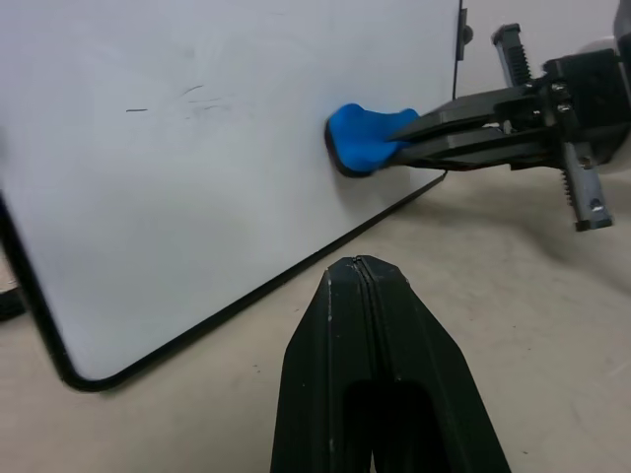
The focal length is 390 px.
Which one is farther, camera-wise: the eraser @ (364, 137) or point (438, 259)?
That's point (438, 259).
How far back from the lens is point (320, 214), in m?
Roughly 0.204 m.
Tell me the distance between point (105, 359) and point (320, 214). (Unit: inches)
About 4.6 in apart.
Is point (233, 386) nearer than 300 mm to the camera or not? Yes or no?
yes
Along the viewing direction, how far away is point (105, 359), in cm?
Around 13.1 cm.
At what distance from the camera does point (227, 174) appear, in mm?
Around 147 mm.
